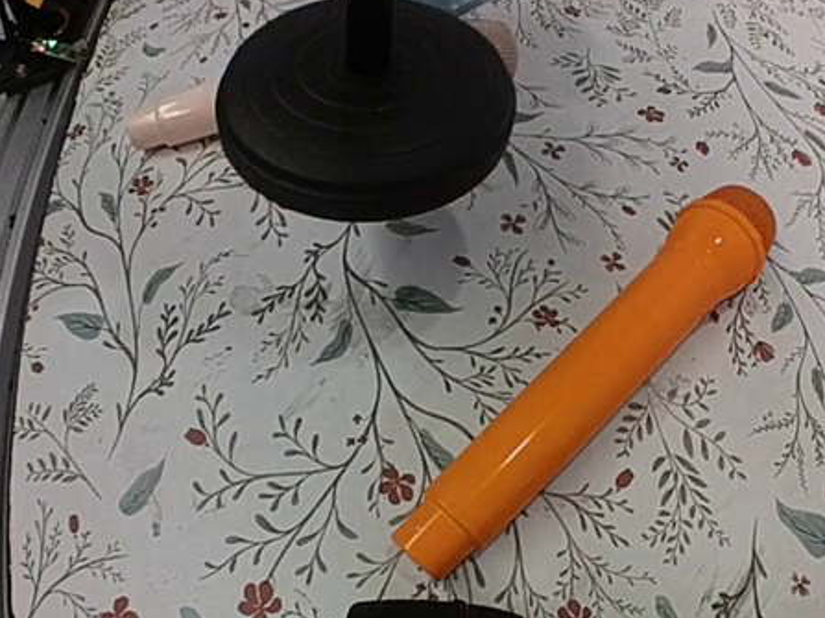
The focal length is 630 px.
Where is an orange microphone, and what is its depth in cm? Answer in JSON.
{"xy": [718, 244], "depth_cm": 26.3}
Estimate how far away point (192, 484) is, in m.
0.24
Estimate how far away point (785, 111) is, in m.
0.39
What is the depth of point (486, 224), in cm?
31.2
